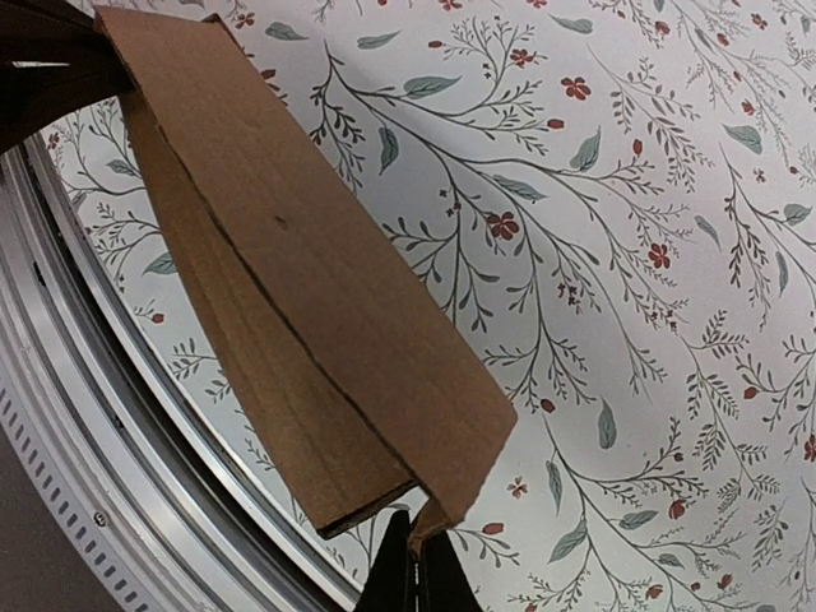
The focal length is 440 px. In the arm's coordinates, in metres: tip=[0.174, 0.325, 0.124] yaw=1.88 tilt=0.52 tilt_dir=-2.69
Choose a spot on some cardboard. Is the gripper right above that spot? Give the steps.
Cardboard: pixel (344, 302)
Going straight down, the gripper lands at: (432, 429)
Offset right in the picture: about -0.014 m
Offset up in the picture: about 0.053 m
Picture right, in the arm's axes = (cos(yaw), sin(yaw)) = (cos(1.88), sin(1.88)) = (-0.304, 0.953)
Picture up, in the arm's axes = (-sin(yaw), cos(yaw)) = (-0.953, -0.304)
Move = offset right * picture right + offset up * picture up = -0.014 * (-0.304, 0.953) + 0.053 * (-0.953, -0.304) = (-0.046, -0.029) m
Target = tip + move = (0.174, 0.325) + (-0.046, -0.029) = (0.128, 0.296) m
Distance to move = sqrt((-0.046)^2 + (-0.029)^2) = 0.054 m
Lined up (within 0.02 m)? 0.054 >= 0.02, so no
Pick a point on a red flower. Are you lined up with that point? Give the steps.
Red flower: pixel (502, 226)
Going straight down, the gripper lands at: (432, 429)
Offset right in the picture: about 0.038 m
Offset up in the picture: about 0.098 m
Picture right, in the arm's axes = (cos(yaw), sin(yaw)) = (cos(1.88), sin(1.88)) = (-0.304, 0.953)
Picture up, in the arm's axes = (-sin(yaw), cos(yaw)) = (-0.953, -0.304)
Move = offset right * picture right + offset up * picture up = 0.038 * (-0.304, 0.953) + 0.098 * (-0.953, -0.304) = (-0.105, 0.006) m
Target = tip + move = (0.174, 0.325) + (-0.105, 0.006) = (0.069, 0.331) m
Distance to move = sqrt((-0.105)^2 + 0.006^2) = 0.105 m
Lined up (within 0.02 m)? 0.105 >= 0.02, so no
